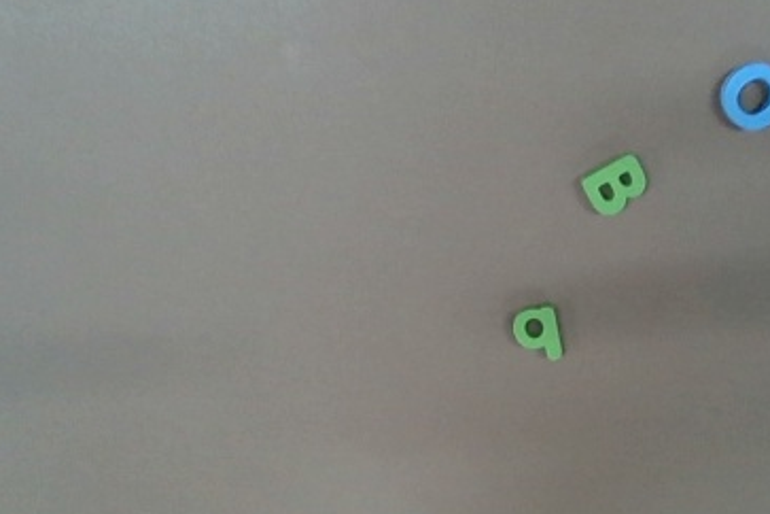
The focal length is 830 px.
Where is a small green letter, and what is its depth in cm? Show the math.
Location: (616, 183)
Endpoints: (588, 200), (643, 173)
Apparent size = sqrt((643 - 588)^2 + (200 - 173)^2) = 61 px
True size ≈ 3.2 cm
Depth = focal length * true size / apparent size = 830 * 3.2 / 61 = 43.5 cm
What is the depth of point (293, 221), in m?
0.451
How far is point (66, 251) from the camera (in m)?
0.458
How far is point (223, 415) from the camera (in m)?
0.490
